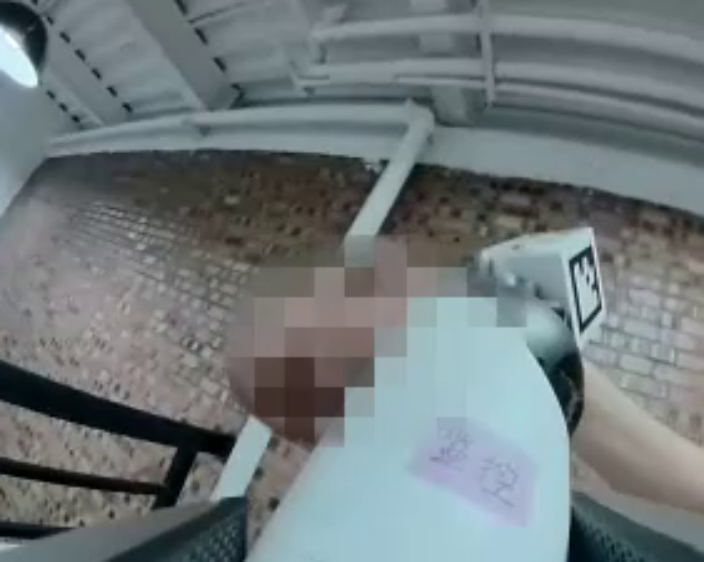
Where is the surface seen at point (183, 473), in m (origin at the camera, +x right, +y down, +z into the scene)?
(-0.578, 0.623, 1.131)

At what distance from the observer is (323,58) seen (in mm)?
1850

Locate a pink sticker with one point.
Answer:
(473, 470)

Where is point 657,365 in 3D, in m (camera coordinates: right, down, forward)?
(0.933, 0.247, 0.912)

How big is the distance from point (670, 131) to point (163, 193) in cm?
294.5

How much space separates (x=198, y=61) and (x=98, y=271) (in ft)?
5.156

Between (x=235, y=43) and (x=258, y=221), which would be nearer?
(x=258, y=221)

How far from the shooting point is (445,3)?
1259 millimetres

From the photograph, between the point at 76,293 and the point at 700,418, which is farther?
the point at 76,293

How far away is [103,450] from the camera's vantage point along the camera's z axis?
1557mm

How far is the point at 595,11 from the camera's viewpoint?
1.204m

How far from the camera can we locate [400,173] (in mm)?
1473

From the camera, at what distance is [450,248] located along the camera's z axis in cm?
139.6

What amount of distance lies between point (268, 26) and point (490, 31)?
1388 millimetres

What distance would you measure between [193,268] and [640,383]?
1.987 meters

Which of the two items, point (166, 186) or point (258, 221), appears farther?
point (166, 186)

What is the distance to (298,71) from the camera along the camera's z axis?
5.958 feet

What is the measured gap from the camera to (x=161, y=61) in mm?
2339
